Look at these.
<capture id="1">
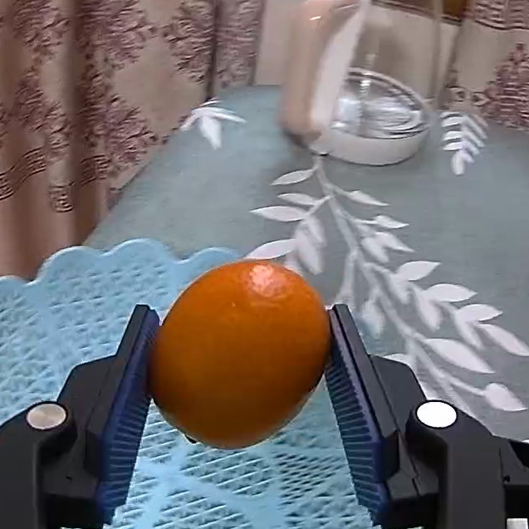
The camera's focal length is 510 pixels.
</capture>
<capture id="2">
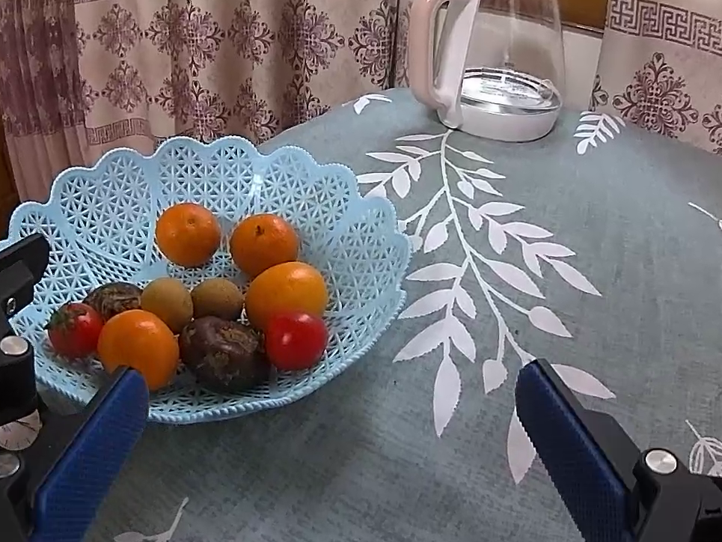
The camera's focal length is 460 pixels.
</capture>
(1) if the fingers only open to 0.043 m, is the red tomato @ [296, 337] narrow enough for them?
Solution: Yes.
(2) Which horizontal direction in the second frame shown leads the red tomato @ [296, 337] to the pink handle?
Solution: right
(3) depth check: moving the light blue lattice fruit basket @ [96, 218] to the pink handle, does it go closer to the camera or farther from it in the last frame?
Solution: farther
